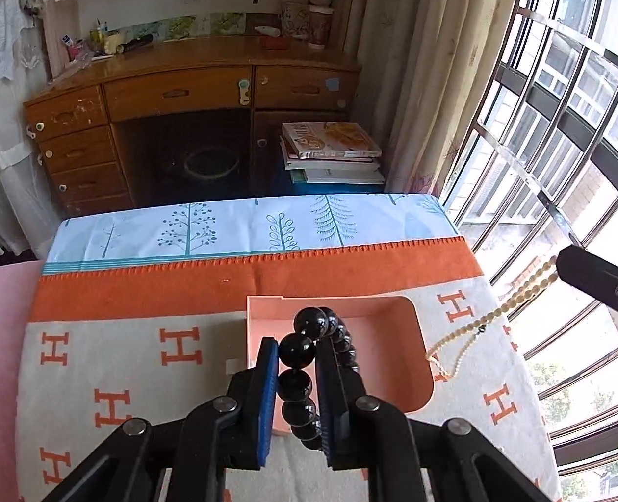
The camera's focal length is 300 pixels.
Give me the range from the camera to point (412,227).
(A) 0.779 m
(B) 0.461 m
B
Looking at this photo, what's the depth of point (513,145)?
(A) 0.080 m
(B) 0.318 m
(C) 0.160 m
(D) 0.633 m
D
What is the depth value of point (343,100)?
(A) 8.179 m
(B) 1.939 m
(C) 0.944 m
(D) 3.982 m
C
